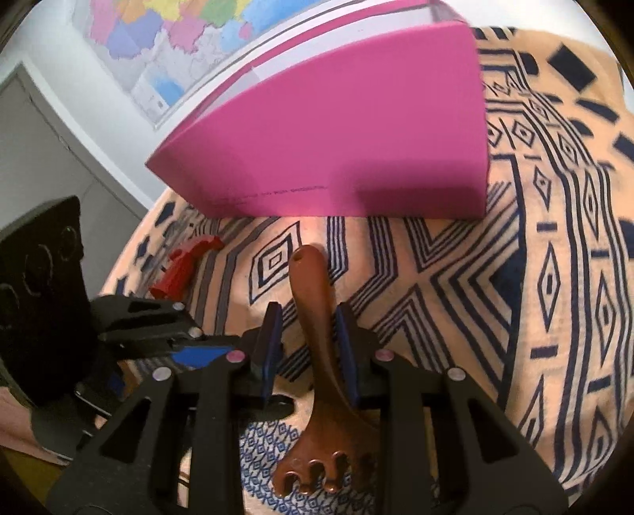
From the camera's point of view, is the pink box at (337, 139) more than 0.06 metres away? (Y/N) Y
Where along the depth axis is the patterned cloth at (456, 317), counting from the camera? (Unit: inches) Its depth is about 3.7 inches.
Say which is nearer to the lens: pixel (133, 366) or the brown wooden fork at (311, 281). The brown wooden fork at (311, 281), by the look of it.
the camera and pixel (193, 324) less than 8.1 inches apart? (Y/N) Y
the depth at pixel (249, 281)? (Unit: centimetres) Around 18.0 centimetres.
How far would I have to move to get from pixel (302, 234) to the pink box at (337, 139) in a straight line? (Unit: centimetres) It's about 8.4 centimetres.
